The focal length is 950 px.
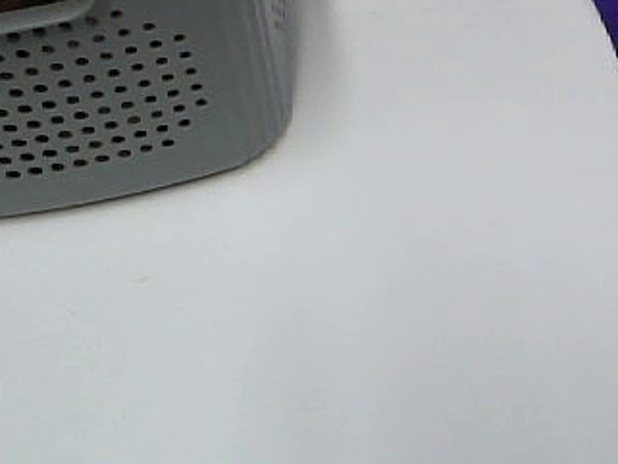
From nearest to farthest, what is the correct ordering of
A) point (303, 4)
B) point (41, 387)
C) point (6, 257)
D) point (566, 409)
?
point (566, 409)
point (41, 387)
point (6, 257)
point (303, 4)

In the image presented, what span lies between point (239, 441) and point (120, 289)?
10.1cm

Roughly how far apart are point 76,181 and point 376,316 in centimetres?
16.0

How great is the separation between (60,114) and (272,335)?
135 millimetres

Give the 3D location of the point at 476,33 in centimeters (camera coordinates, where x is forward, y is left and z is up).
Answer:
(52.2, -9.4, 11.1)

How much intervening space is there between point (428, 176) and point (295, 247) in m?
0.075

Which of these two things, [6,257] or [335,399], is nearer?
[335,399]

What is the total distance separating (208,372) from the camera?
1.383ft

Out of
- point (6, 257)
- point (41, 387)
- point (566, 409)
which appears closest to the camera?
point (566, 409)

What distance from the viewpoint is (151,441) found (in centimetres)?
40.7

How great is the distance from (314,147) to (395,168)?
4.6cm

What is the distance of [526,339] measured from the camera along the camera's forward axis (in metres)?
0.405

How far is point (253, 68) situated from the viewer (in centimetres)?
43.7

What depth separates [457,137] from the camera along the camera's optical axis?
18.83 inches

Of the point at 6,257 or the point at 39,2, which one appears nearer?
the point at 39,2

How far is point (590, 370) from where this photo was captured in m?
0.392

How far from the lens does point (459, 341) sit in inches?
16.13

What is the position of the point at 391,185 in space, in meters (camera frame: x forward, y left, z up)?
(0.466, -0.041, 0.023)

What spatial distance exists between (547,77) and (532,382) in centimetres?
17.8

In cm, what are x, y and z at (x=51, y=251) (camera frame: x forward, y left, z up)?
(47.6, 12.5, -0.9)

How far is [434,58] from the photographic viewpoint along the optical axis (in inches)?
20.27

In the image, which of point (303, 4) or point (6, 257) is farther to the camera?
point (303, 4)

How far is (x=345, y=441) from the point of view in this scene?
392 mm
